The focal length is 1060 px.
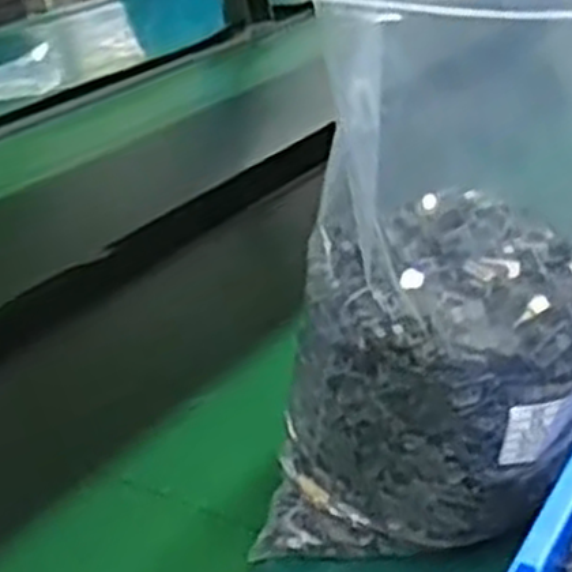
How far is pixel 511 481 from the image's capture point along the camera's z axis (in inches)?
19.45

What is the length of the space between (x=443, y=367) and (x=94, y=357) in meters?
0.394

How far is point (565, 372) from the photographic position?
1.581ft

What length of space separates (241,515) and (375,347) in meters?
0.168

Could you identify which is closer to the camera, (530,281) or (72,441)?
(530,281)

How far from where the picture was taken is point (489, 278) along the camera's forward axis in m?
0.507

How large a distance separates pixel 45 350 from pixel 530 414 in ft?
1.311

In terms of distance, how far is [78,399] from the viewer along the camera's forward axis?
77.3cm

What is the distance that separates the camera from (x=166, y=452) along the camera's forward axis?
2.075 feet

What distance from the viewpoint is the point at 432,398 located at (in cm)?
46.2

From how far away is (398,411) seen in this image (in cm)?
47.6

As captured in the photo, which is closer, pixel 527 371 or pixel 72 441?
pixel 527 371

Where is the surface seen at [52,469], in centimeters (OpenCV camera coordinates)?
(-16.5, 13.0, 75.5)

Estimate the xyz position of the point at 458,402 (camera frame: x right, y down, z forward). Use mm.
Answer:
(77, 52, 464)

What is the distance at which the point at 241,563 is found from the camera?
544 millimetres

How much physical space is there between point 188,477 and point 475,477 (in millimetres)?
196

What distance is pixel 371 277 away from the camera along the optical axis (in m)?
0.473

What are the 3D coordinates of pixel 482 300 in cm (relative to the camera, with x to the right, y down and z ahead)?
(9.2, 0.7, 49.3)

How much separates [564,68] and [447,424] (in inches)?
8.28

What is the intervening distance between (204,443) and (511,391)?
223mm
